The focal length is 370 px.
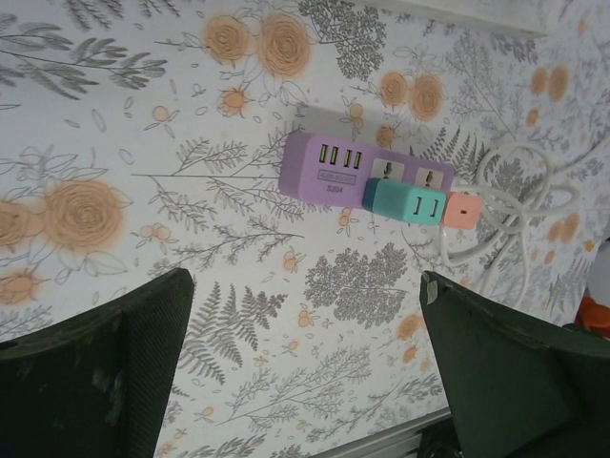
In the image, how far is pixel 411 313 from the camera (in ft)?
1.342

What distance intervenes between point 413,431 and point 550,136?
40.9cm

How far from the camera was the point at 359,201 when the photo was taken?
29.1cm

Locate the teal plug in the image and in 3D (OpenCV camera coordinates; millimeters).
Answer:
(405, 202), at (71, -18, 254)

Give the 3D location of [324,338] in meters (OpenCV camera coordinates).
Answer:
(0.022, 0.103, 0.354)

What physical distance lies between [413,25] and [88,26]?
24.3cm

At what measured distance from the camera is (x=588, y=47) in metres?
0.444

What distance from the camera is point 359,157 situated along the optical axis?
0.923ft

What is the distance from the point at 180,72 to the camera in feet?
0.758

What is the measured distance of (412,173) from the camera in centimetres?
31.1

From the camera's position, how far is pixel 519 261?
49.7 centimetres

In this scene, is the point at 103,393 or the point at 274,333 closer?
the point at 103,393

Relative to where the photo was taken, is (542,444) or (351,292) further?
(351,292)

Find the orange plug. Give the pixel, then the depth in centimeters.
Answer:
[462, 209], 29.1 centimeters

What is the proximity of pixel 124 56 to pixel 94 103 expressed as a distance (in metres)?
0.032

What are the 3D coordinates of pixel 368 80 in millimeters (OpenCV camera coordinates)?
(54, -121, 302)

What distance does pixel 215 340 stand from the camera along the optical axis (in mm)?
296

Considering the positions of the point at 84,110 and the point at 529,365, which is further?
the point at 84,110

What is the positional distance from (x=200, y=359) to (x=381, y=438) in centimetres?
27.9
